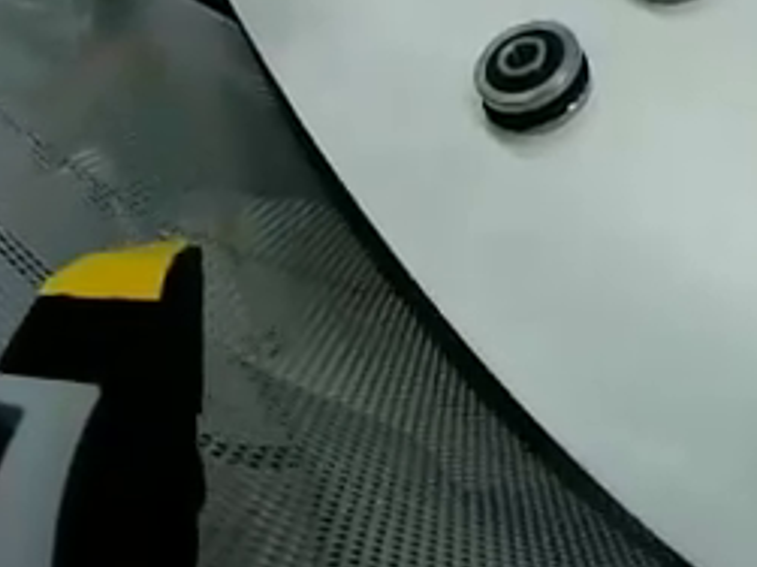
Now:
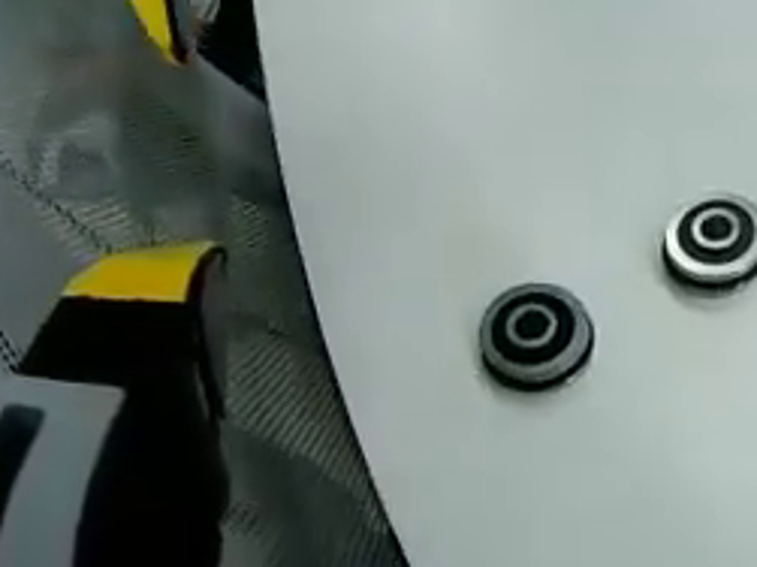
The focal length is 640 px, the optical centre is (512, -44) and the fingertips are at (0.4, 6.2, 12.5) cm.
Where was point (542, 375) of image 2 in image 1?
[541, 99]
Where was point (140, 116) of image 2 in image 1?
[110, 36]
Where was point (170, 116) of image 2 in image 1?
[141, 39]
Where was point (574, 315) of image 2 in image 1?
[561, 37]
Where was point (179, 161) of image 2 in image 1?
[155, 68]
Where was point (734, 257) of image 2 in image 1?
out of view
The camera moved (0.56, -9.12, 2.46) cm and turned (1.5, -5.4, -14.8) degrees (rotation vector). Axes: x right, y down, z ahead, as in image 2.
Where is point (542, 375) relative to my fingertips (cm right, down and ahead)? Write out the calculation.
In image 1: (541, 99)
Lens distortion: too large to triangulate
Estimated depth ≈ 19.2 cm
Right of the camera ≈ 1.1 cm
Down from the camera ≈ 14.9 cm
From the fingertips = (right, down, depth) - fingertips = (1.1, 14.9, 19.2) - (0.4, 6.2, 12.5) = (0.7, 8.7, 6.7) cm
Between the fingers? no
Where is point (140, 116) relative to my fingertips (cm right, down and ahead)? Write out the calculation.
In image 1: (110, 36)
Lens distortion: too large to triangulate
Estimated depth ≈ 28.9 cm
Right of the camera ≈ -19.6 cm
Down from the camera ≈ 8.4 cm
From the fingertips = (right, down, depth) - fingertips = (-19.6, 8.4, 28.9) - (0.4, 6.2, 12.5) = (-20.0, 2.2, 16.4) cm
Between the fingers? no
